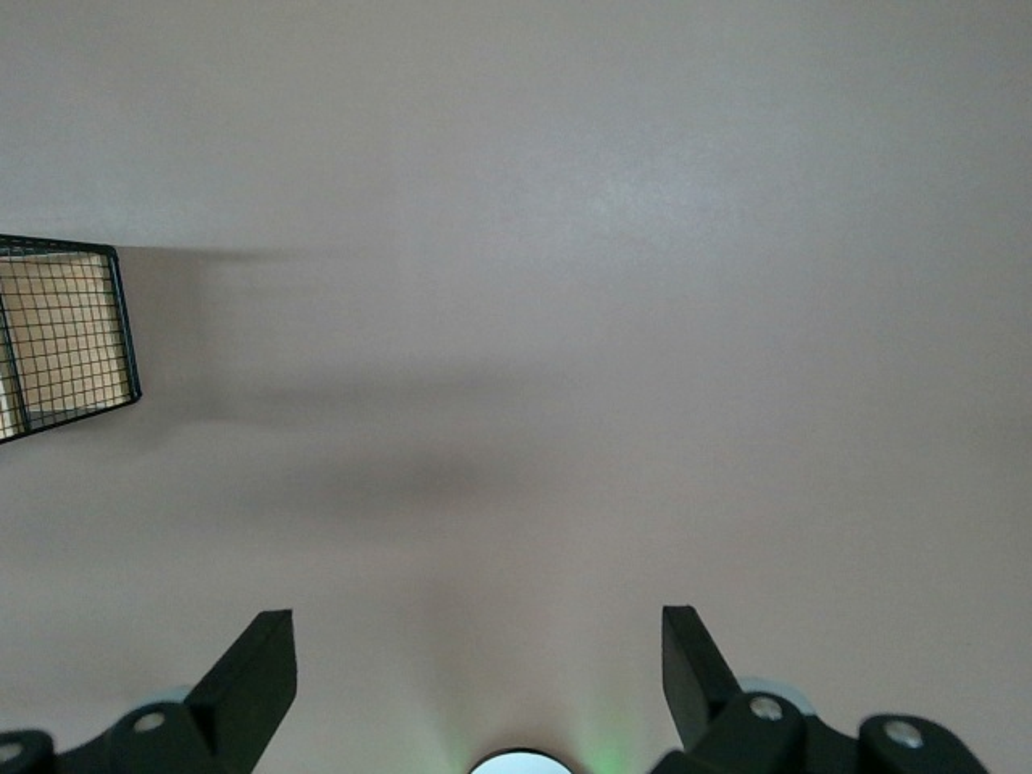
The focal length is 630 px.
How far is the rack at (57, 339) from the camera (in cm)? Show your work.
Physical size: about 16.0 cm
Edge pixels: (70, 242), (70, 421)
Size in pixels = 421 - 242 = 179 px
Distance from the camera = focal length * physical size / size in pixels = 630 * 16.0 / 179 = 56.3 cm
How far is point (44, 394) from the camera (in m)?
0.52
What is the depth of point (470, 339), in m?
0.62
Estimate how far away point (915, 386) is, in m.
0.62
